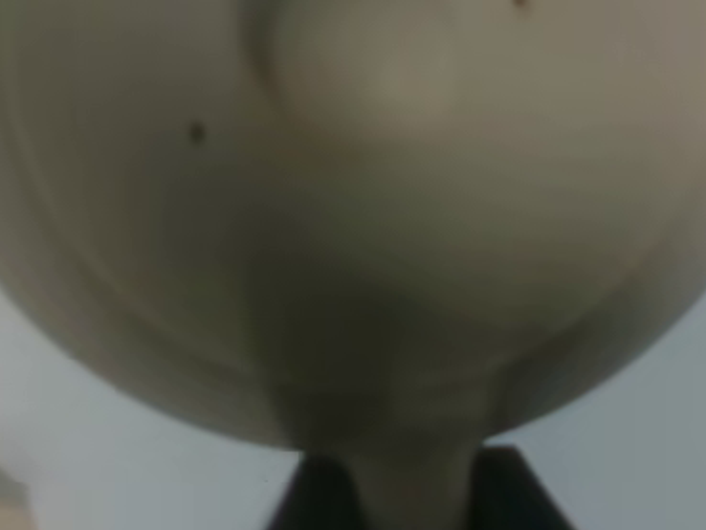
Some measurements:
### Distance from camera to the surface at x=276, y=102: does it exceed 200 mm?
no

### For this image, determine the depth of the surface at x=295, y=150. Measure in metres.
0.157 m, roughly.

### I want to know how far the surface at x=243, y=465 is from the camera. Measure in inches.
Approximately 18.7 in.

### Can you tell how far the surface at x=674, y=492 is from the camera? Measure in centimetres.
I'd estimate 47.9 cm.

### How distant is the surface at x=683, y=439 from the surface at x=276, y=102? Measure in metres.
I get 0.353 m.

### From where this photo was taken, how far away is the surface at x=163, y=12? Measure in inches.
Approximately 6.0 in.

